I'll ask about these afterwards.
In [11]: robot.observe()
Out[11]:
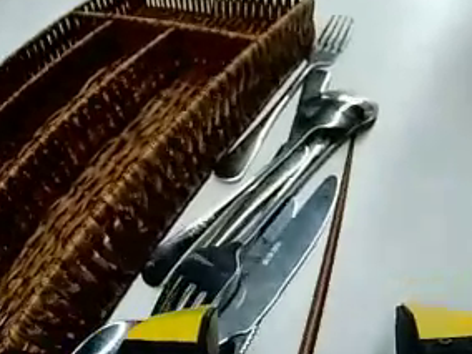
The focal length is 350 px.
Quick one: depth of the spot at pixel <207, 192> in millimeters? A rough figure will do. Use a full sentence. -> In this image, the depth of the spot at pixel <207, 192> is roughly 215 millimetres.
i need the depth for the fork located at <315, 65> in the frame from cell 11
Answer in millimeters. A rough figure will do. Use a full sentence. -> The fork located at <315, 65> in the frame from cell 11 has a depth from the camera of 279 millimetres.
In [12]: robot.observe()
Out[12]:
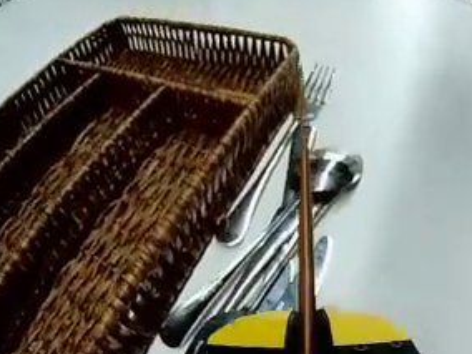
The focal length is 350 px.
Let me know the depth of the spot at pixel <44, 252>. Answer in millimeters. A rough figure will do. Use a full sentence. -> Measured from the camera, the spot at pixel <44, 252> is 209 millimetres away.
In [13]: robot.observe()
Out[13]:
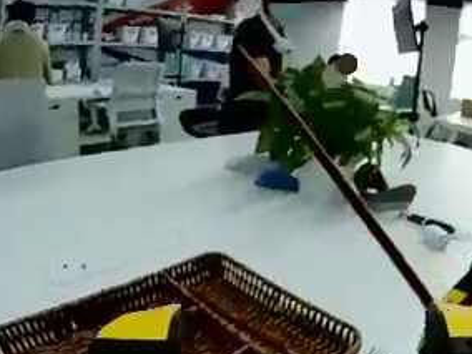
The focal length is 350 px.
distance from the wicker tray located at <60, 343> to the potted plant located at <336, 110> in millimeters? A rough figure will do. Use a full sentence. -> A string stretched from the wicker tray located at <60, 343> to the potted plant located at <336, 110> would measure 634 millimetres.
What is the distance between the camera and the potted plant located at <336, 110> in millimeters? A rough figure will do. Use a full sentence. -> The image puts the potted plant located at <336, 110> at a depth of 688 millimetres.
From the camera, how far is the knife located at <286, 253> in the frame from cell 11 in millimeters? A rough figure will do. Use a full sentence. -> The knife located at <286, 253> in the frame from cell 11 has a depth from the camera of 181 millimetres.
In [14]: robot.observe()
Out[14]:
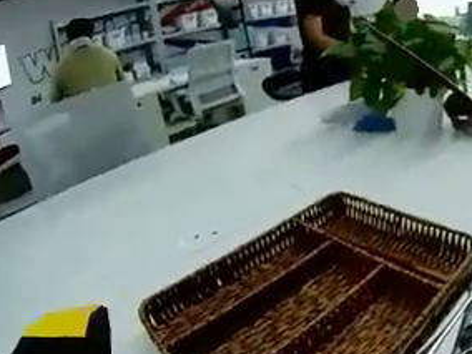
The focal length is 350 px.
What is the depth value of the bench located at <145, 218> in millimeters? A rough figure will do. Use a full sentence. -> From the viewpoint of this photo, the bench located at <145, 218> is 722 millimetres away.
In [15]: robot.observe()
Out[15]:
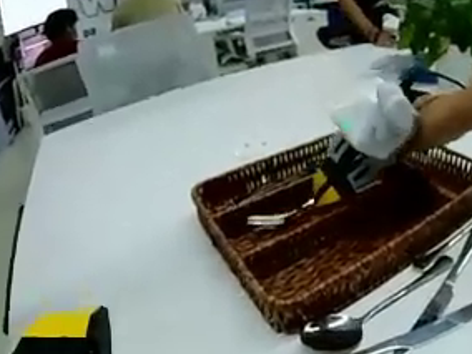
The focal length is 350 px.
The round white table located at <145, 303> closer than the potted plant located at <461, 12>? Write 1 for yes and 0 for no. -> 1
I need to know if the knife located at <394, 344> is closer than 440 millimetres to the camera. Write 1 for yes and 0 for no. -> 1
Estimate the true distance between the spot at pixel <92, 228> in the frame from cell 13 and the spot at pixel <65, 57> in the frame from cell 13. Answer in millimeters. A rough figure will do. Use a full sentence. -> The spot at pixel <92, 228> in the frame from cell 13 and the spot at pixel <65, 57> in the frame from cell 13 are 4042 millimetres apart.
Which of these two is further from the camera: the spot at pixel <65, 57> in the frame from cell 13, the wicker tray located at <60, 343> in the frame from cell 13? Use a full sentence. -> Measured from the camera, the farther of the spot at pixel <65, 57> in the frame from cell 13 and the wicker tray located at <60, 343> in the frame from cell 13 is the spot at pixel <65, 57> in the frame from cell 13.
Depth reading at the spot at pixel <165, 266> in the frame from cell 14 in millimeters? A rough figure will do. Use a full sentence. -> The z-distance from the camera to the spot at pixel <165, 266> in the frame from cell 14 is 550 millimetres.
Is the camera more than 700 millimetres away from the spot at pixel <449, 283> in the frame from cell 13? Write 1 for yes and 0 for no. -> 0
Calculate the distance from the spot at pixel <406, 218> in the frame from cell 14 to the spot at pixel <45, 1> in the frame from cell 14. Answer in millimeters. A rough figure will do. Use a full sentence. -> As the crow flies, the spot at pixel <406, 218> in the frame from cell 14 to the spot at pixel <45, 1> in the frame from cell 14 is 4677 millimetres.
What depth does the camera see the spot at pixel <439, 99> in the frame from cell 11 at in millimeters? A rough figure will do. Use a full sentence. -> Seen from the camera, the spot at pixel <439, 99> in the frame from cell 11 lies at a depth of 238 millimetres.
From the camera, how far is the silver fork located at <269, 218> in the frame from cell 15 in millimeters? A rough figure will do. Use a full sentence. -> Looking through the camera, the silver fork located at <269, 218> in the frame from cell 15 is about 455 millimetres away.
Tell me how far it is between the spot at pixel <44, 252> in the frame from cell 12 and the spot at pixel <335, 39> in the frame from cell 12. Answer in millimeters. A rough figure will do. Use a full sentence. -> Measured in 3D, the distance from the spot at pixel <44, 252> in the frame from cell 12 to the spot at pixel <335, 39> in the frame from cell 12 is 386 millimetres.
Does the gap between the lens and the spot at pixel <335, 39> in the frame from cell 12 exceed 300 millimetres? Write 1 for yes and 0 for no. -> 1
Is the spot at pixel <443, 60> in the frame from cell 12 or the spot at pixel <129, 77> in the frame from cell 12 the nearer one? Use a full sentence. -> Between the spot at pixel <443, 60> in the frame from cell 12 and the spot at pixel <129, 77> in the frame from cell 12, the lens is nearest to the spot at pixel <129, 77> in the frame from cell 12.
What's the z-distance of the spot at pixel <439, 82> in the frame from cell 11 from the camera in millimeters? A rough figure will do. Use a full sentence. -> From the lens, the spot at pixel <439, 82> in the frame from cell 11 is about 251 millimetres away.
